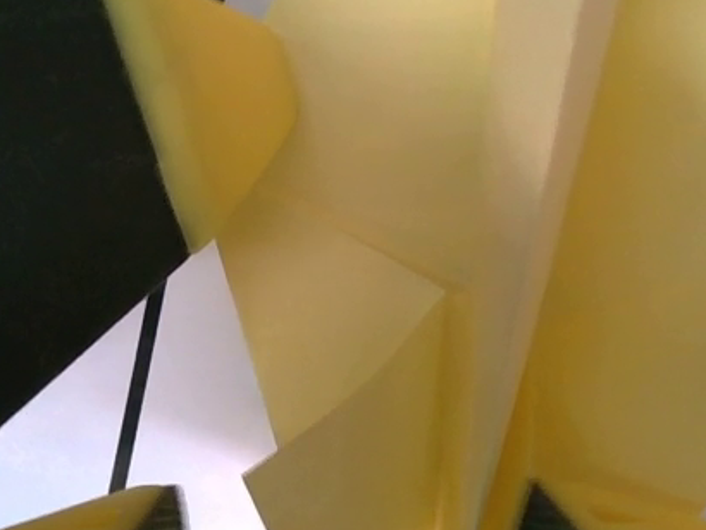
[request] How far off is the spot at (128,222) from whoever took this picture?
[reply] Around 3.1 inches.
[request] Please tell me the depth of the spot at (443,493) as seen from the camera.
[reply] Around 4.2 inches.
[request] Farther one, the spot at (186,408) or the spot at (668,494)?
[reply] The spot at (186,408).
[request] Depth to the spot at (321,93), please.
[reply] Around 4.9 inches.
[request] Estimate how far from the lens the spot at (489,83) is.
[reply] Around 4.5 inches.
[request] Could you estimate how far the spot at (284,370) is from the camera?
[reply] Around 5.0 inches.
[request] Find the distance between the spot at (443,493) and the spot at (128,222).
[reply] Around 2.5 inches.
